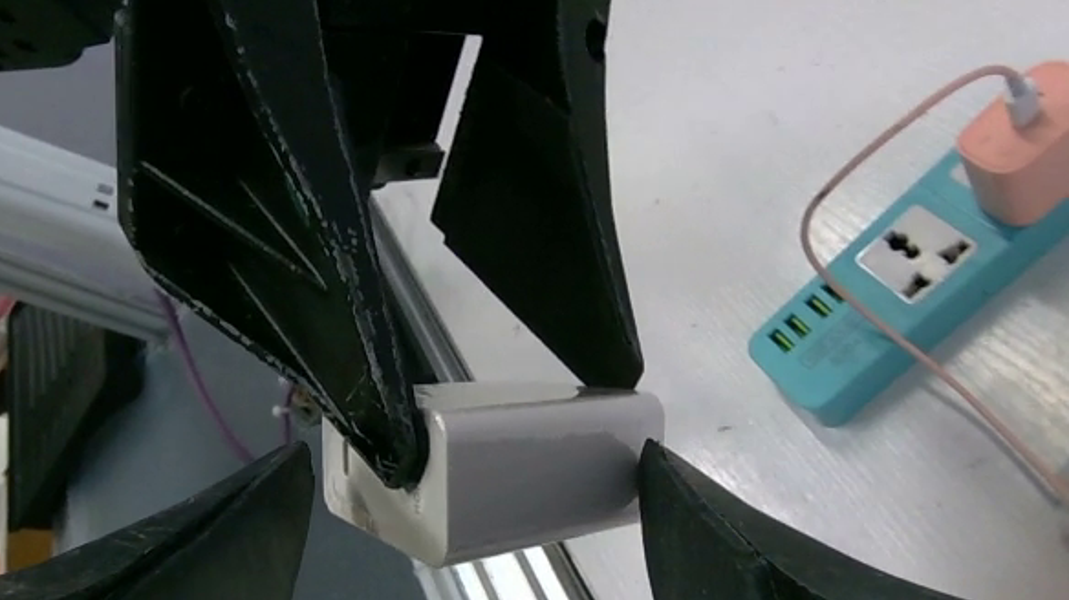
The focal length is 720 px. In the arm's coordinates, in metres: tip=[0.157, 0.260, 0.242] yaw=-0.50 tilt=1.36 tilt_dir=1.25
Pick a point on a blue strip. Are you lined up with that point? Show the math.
Blue strip: pixel (914, 291)
Spot straight below the gripper: (471, 458)
Gap right in the picture ≈ 0.060 m
Gap up in the picture ≈ 0.106 m
Picture right, in the arm's axes = (cos(yaw), sin(yaw)) = (cos(-0.50), sin(-0.50)) = (0.878, -0.479)
Picture up, in the arm's axes = (-sin(yaw), cos(yaw)) = (0.479, 0.878)
Move = gap right * picture right + gap up * picture up = 0.060 * (0.878, -0.479) + 0.106 * (0.479, 0.878) = (0.103, 0.064) m
Goal = tip + move = (0.157, 0.260) + (0.103, 0.064) = (0.260, 0.324) m
Length of the move = sqrt(0.103^2 + 0.064^2) = 0.121 m
Lined up (within 0.02 m)? 0.121 >= 0.02, so no
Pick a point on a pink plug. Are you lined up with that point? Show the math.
Pink plug: pixel (1024, 161)
Spot straight below the gripper: (471, 458)
Gap right in the picture ≈ 0.108 m
Gap up in the picture ≈ 0.120 m
Picture right, in the arm's axes = (cos(yaw), sin(yaw)) = (cos(-0.50), sin(-0.50)) = (0.878, -0.479)
Picture up, in the arm's axes = (-sin(yaw), cos(yaw)) = (0.479, 0.878)
Move = gap right * picture right + gap up * picture up = 0.108 * (0.878, -0.479) + 0.120 * (0.479, 0.878) = (0.152, 0.054) m
Goal = tip + move = (0.157, 0.260) + (0.152, 0.054) = (0.309, 0.314) m
Length of the move = sqrt(0.152^2 + 0.054^2) = 0.161 m
Lined up (within 0.02 m)? 0.161 >= 0.02, so no
